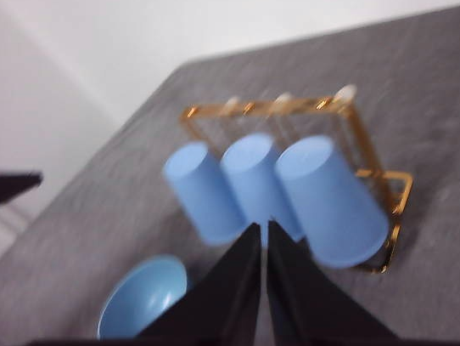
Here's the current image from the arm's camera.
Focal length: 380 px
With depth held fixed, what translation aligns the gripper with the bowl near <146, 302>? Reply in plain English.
Move 146 mm to the left and 289 mm down.

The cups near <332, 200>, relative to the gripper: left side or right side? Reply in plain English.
The cups near <332, 200>? right.

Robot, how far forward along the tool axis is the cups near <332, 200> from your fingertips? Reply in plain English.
I'd say 187 mm.

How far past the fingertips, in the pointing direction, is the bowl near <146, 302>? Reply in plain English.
It's 274 mm.

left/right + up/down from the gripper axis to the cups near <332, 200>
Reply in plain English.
To line the gripper up with the cups near <332, 200> in its own frame, it should move 60 mm to the right and 94 mm down.

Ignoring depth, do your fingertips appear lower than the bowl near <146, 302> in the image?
No.

